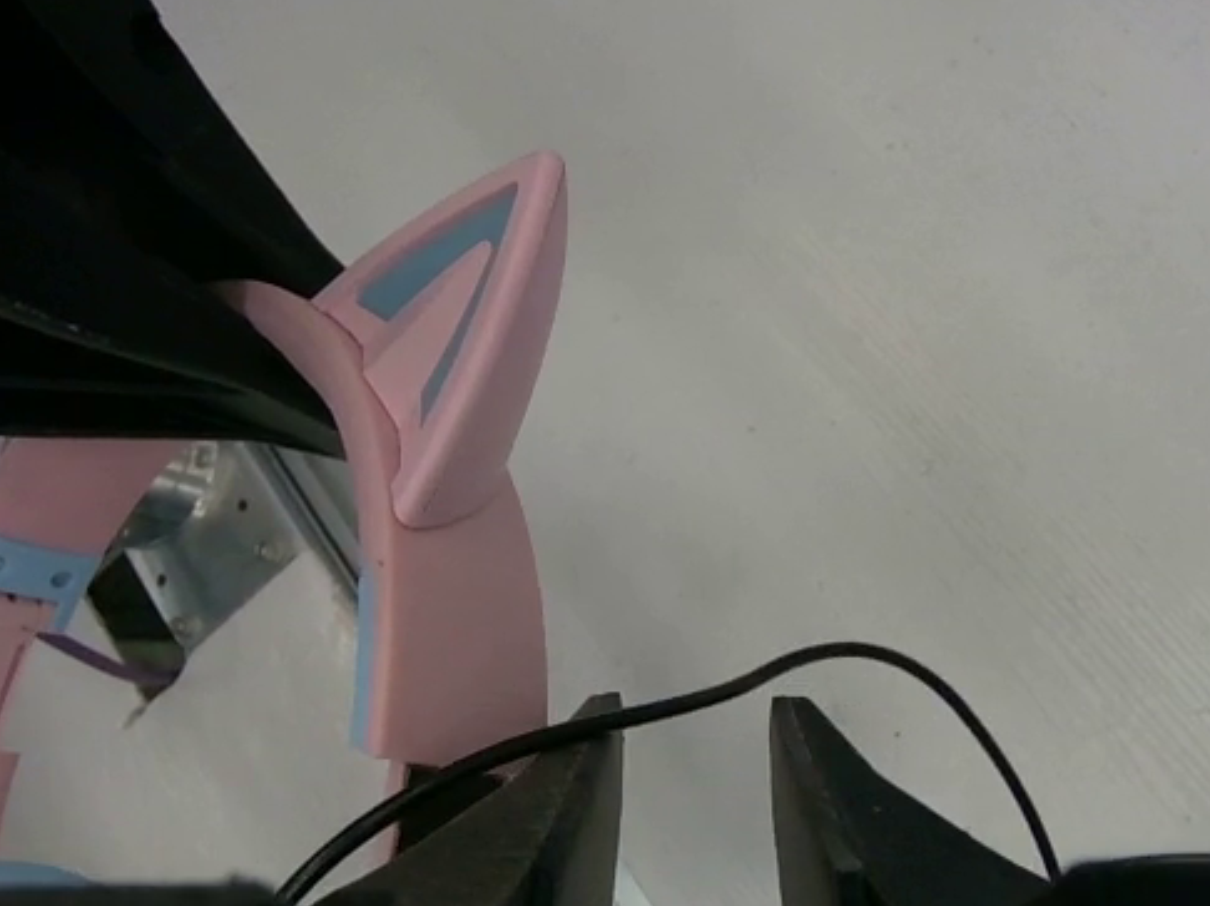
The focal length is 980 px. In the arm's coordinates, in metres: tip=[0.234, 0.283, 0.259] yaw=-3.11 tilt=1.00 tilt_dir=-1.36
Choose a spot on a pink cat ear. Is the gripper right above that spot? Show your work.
Pink cat ear: pixel (451, 299)
Where the gripper would land: (869, 691)
Offset right in the picture ≈ -0.025 m
Offset up in the picture ≈ 0.056 m
Picture right, in the arm's axes = (cos(yaw), sin(yaw)) = (cos(-3.11), sin(-3.11)) = (-1.000, -0.032)
Picture up, in the arm's axes = (-sin(yaw), cos(yaw)) = (0.032, -1.000)
Move = offset right × picture right + offset up × picture up = -0.025 × (-1.000, -0.032) + 0.056 × (0.032, -1.000) = (0.027, -0.055) m
New position = tip + move = (0.234, 0.283) + (0.027, -0.055) = (0.261, 0.228) m
Length of the move = √(0.027² + (-0.055)²) = 0.061 m
Lined up (within 0.02 m)? 0.061 ≥ 0.02, so no
